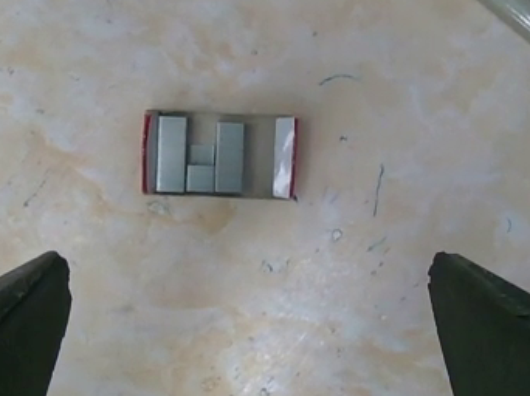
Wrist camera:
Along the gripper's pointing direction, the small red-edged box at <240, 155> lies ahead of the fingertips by 104 mm.
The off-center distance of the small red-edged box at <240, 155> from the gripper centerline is 9 mm left.
